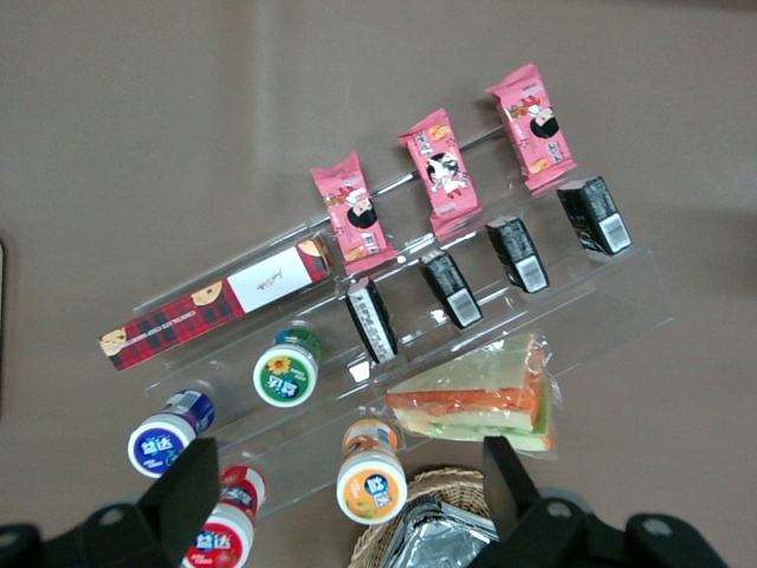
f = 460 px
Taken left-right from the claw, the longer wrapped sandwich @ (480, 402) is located 0.083 metres right.
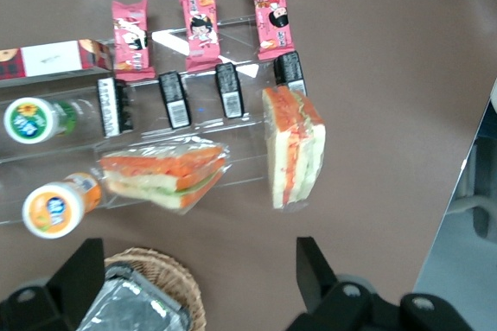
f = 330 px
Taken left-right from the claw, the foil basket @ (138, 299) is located 0.126 metres left.
